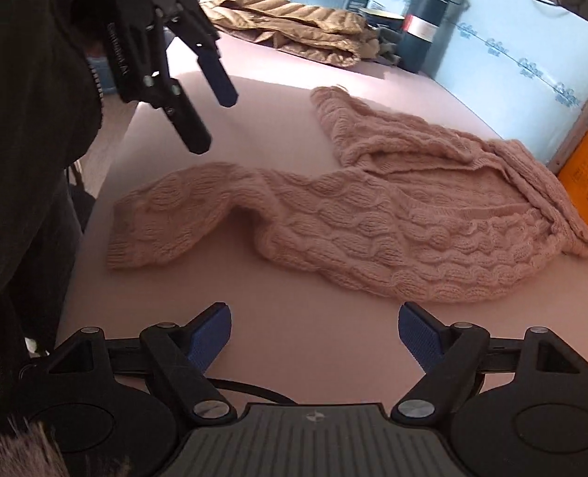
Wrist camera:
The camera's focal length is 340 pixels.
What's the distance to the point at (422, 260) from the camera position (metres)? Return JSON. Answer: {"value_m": 0.23}
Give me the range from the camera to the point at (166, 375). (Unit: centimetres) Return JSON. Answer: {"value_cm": 7}
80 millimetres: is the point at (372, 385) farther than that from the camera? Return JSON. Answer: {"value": true}
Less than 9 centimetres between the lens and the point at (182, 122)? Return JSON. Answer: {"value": false}
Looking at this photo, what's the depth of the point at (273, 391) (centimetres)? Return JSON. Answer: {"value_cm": 15}
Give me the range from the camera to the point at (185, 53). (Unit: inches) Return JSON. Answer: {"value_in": 16}
